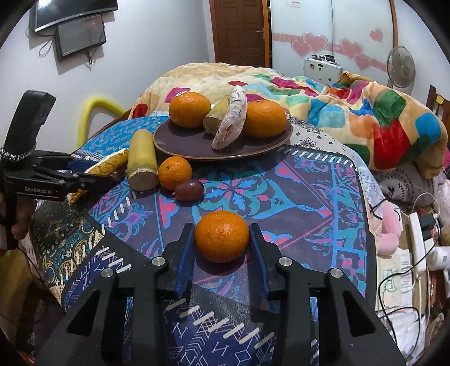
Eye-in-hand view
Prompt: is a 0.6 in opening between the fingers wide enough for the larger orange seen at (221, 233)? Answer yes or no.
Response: No.

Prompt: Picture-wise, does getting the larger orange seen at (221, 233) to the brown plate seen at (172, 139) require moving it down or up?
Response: up

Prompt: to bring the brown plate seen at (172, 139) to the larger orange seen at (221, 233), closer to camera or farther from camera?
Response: closer

